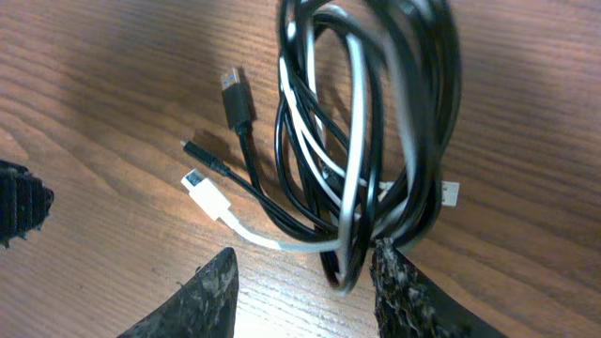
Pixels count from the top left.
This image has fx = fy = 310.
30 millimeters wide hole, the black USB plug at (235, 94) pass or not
Yes
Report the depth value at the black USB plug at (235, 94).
19.0 centimeters
